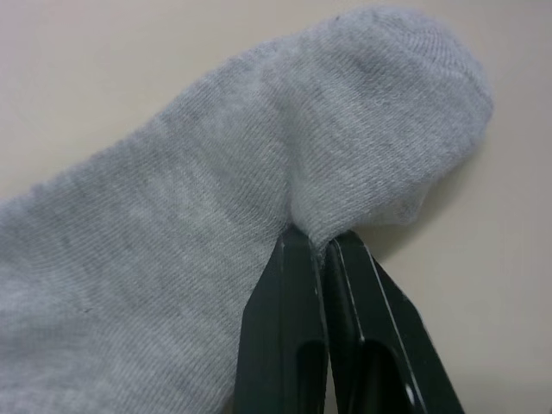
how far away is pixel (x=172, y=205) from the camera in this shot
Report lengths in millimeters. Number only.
95
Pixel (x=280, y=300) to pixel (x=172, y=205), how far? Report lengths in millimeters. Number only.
46
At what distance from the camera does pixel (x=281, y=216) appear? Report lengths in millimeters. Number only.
90
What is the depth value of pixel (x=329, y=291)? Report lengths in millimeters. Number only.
71
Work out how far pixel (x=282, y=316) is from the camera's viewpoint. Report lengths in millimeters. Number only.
61
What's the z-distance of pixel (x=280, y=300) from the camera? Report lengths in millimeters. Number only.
64
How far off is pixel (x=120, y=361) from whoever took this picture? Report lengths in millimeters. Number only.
84
